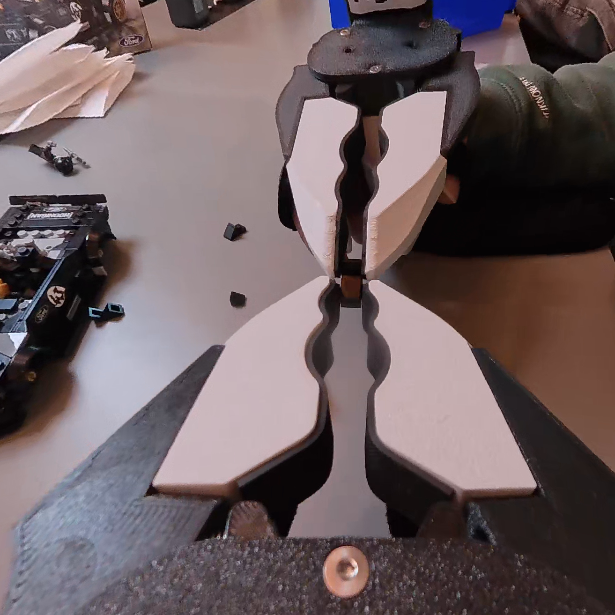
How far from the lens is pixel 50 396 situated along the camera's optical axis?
21.9 centimetres

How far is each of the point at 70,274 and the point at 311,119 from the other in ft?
0.583

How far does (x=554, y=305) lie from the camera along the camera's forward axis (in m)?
0.230

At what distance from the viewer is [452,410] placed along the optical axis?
0.243ft

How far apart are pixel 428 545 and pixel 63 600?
0.159ft

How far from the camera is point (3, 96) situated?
1.325 feet

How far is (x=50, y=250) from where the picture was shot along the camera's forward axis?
0.845 feet

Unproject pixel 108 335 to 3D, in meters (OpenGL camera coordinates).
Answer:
(-0.116, -0.017, -0.244)

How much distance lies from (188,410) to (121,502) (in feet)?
0.064

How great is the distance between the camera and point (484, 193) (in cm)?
27.8

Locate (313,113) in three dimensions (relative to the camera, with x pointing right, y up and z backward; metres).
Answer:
(0.004, 0.088, -0.173)

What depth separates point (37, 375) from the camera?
0.750ft

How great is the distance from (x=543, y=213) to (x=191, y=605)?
0.996 ft

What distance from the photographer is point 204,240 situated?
298 millimetres

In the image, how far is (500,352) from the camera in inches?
8.28

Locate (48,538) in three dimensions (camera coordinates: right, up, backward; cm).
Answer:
(-3.7, -3.4, -6.0)
